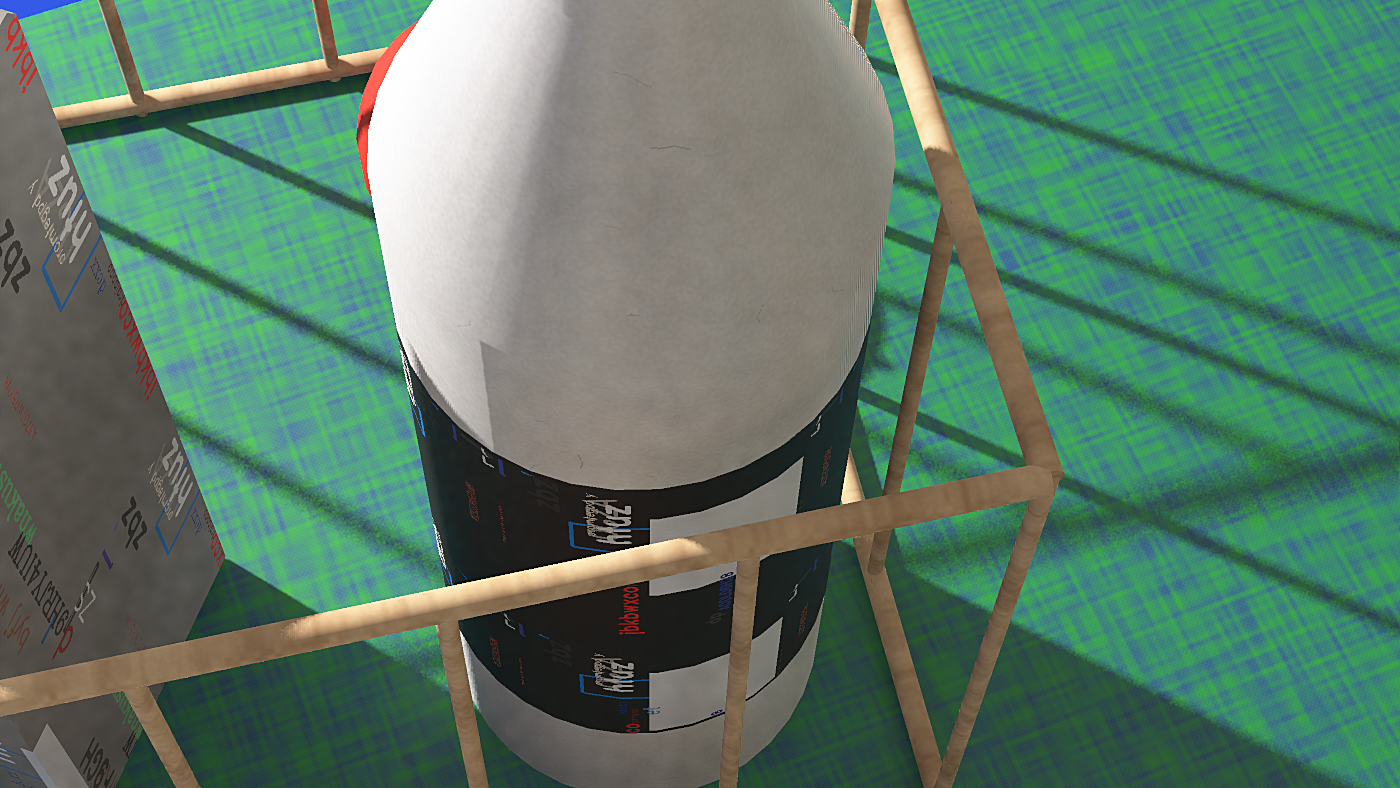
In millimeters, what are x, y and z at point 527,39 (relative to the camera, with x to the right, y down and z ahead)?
(-22, -44, 308)

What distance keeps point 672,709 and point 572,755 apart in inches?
1.44

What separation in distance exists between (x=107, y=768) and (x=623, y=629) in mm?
133

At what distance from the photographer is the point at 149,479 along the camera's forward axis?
464mm

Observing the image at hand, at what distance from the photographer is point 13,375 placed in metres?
0.389

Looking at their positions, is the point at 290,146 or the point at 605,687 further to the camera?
the point at 290,146

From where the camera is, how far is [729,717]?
423 mm

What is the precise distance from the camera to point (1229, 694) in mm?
515

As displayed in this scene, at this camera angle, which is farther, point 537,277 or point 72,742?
point 72,742

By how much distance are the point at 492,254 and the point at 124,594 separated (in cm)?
17.3

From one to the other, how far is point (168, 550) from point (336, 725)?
2.07 inches

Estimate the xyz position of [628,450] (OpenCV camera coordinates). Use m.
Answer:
(-0.010, 0.008, 0.357)

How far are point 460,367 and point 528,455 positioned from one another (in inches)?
0.79

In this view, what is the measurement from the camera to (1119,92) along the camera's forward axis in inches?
22.98

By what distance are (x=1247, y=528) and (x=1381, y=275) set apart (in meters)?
0.073

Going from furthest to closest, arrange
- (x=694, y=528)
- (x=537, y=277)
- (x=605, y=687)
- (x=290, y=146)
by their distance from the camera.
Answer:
(x=290, y=146)
(x=605, y=687)
(x=694, y=528)
(x=537, y=277)

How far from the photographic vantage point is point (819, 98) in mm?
328

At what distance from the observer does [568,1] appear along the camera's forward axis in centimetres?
30.0

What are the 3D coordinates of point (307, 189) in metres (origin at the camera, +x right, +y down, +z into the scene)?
(-0.090, -0.047, 0.567)

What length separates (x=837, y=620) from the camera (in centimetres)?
52.1

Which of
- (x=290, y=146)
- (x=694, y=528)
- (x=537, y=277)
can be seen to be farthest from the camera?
(x=290, y=146)

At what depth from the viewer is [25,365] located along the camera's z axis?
1.286 ft
